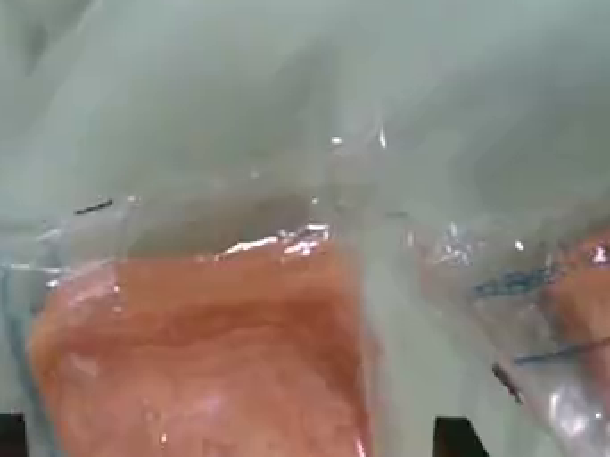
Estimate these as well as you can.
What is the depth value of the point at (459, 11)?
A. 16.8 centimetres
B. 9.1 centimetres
A
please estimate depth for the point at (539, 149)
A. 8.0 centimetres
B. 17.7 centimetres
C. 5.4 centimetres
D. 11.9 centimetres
B
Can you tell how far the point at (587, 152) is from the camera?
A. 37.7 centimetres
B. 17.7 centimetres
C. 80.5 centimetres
B
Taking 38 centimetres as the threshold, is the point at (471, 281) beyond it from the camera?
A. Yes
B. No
B
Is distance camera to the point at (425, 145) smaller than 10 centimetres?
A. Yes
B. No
B
